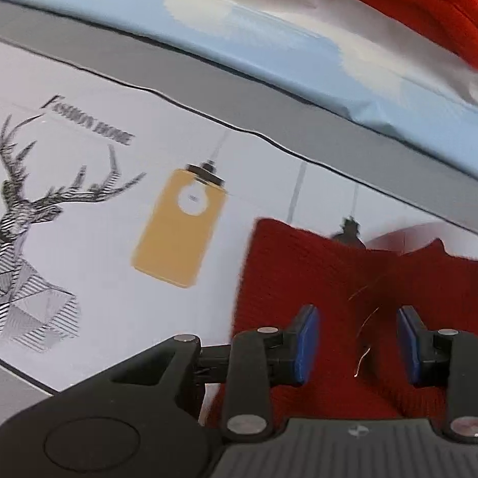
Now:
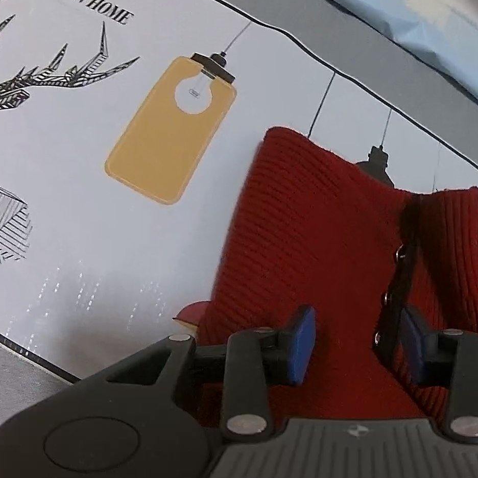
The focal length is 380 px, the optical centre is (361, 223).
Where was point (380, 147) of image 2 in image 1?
[351, 218]
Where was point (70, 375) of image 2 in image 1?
hidden
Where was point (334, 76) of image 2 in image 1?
[304, 164]
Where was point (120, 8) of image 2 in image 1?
[122, 131]
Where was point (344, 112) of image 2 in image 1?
[317, 194]
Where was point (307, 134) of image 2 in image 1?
[286, 219]
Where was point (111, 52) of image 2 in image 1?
[122, 170]
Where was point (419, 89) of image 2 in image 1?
[381, 160]
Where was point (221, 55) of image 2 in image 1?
[210, 163]
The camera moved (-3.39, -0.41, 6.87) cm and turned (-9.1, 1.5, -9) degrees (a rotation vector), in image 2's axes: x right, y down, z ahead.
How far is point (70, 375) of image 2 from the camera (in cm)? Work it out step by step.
Match in image 1: hidden, so can't triangulate
Depth by eye: about 16.1 cm
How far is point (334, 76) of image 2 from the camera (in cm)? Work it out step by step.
Match in image 1: (304, 164)
Lens distortion: too large to triangulate
Depth by eye: about 34.4 cm
